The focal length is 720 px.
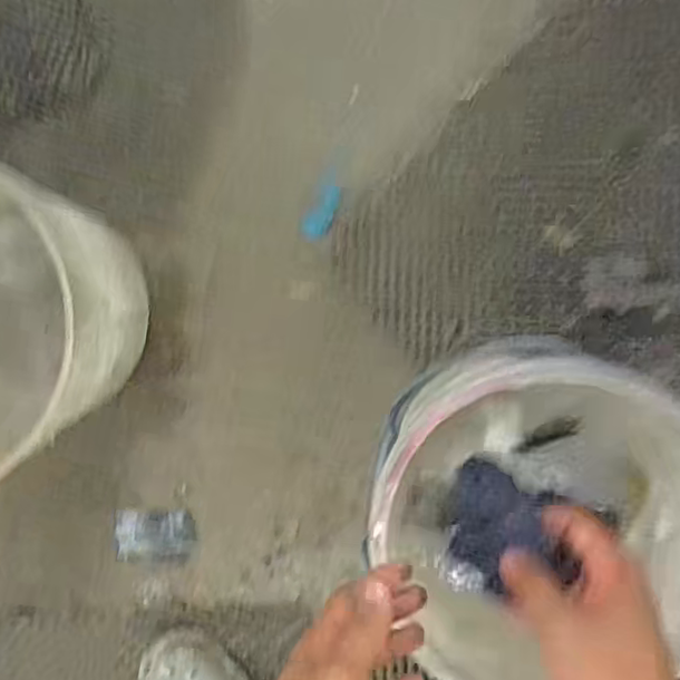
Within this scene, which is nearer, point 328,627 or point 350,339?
point 328,627

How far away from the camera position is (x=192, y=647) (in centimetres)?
88.1

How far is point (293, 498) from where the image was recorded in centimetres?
92.7

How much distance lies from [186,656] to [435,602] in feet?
1.285

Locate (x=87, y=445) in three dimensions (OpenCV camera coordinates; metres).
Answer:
(-0.319, 0.133, 0.913)

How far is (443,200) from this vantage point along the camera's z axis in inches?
34.40

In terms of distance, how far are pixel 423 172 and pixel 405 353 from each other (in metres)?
0.221

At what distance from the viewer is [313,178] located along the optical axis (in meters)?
0.875

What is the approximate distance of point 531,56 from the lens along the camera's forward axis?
0.857 m

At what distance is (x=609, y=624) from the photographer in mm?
391

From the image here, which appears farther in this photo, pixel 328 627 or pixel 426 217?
pixel 426 217

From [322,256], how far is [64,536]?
0.484 metres

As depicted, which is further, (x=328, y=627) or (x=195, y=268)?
(x=195, y=268)

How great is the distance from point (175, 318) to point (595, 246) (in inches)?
20.42

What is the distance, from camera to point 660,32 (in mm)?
845

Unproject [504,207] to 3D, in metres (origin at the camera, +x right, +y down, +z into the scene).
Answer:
(0.198, -0.159, 0.870)

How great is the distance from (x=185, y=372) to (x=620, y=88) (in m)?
0.625

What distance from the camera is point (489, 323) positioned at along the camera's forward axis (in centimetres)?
88.5

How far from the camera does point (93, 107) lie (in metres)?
0.899

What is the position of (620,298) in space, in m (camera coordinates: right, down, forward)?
(0.338, -0.050, 0.872)

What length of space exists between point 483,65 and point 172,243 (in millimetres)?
435
